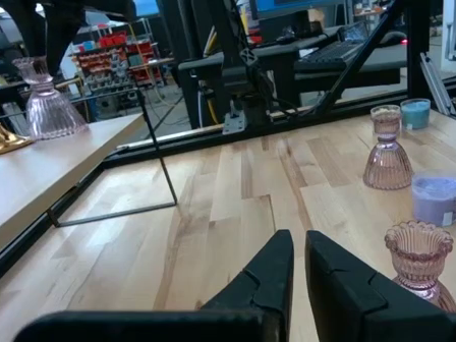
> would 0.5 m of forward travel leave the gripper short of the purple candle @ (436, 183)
nope
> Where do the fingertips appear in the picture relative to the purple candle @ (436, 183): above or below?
below
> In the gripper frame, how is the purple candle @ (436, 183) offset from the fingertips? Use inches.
right: 6.4, then down: 2.3, then forward: 8.8
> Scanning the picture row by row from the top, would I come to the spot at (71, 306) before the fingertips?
nope
